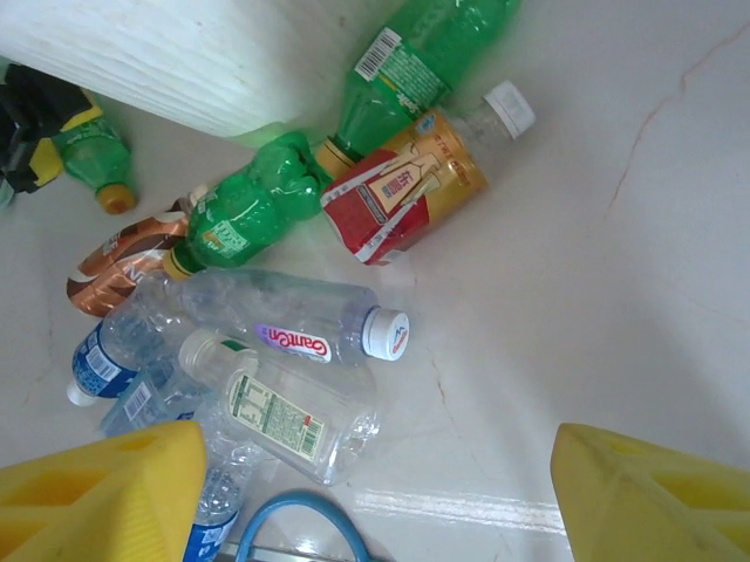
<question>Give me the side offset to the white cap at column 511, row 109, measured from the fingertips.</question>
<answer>7.5 cm right.</answer>
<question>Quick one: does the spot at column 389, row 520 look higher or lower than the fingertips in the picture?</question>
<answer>The spot at column 389, row 520 is lower in the picture.</answer>
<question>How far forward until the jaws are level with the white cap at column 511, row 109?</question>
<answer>20.7 cm forward.</answer>
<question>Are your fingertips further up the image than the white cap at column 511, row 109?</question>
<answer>No.</answer>
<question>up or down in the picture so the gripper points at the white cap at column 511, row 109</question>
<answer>That's a move up.</answer>
